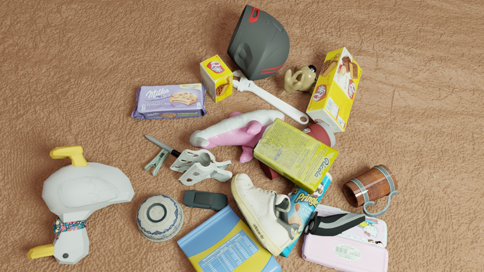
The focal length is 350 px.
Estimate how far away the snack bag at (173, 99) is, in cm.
98.5
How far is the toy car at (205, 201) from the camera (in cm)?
87.6
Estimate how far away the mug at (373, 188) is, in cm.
87.7
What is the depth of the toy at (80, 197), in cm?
81.5
